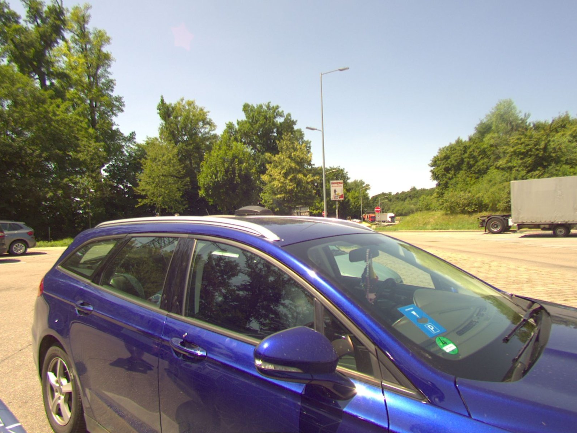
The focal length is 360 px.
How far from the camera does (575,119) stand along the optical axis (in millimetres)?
45388

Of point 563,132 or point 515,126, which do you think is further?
point 515,126

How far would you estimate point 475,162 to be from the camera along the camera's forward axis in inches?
1835

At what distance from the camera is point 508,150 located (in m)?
40.4

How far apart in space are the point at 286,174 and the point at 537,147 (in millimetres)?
26669

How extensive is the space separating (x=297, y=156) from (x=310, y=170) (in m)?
1.25

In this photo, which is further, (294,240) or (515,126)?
(515,126)

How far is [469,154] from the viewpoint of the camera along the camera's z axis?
46.2 metres

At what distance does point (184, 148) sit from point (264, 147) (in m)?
29.6

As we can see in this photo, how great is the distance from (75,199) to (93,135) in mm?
5810

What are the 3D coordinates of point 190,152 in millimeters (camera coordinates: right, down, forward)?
(-12600, -8049, 45746)

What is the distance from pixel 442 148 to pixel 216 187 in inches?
1335

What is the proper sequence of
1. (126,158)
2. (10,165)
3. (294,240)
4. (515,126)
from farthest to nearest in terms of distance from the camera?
1. (515,126)
2. (126,158)
3. (10,165)
4. (294,240)

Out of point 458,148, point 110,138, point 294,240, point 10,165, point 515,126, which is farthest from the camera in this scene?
point 458,148

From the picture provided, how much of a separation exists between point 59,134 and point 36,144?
3213 millimetres

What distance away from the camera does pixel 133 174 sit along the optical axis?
39131 millimetres

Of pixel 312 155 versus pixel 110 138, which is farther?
pixel 110 138

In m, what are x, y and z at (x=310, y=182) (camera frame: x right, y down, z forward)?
(1.49, -2.28, 24.95)

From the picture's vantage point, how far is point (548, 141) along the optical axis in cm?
3578

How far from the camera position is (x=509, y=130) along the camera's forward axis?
1730 inches

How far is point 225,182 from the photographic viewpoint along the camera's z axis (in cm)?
3400

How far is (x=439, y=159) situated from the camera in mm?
50100

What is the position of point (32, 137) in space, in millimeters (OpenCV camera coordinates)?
(-17880, -5377, 24158)
